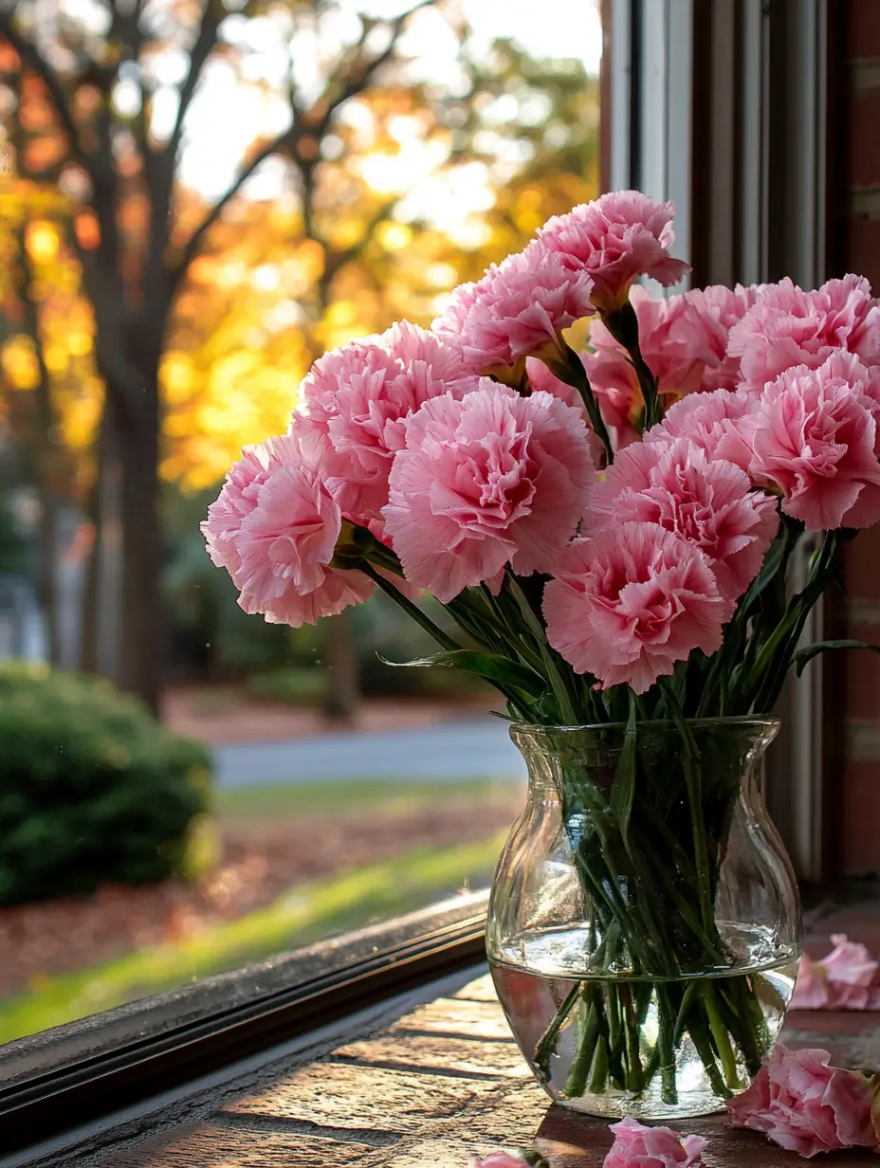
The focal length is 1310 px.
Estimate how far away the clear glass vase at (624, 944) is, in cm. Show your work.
Edges: (642, 723), (644, 1120)
Physical size ≈ 21.8 cm
Size in the image = √((644 - 642)² + (1120 - 723)²) = 397 px
Depth = focal length × physical size / size in the image = 1310 × 21.8 / 397 = 71.9 cm
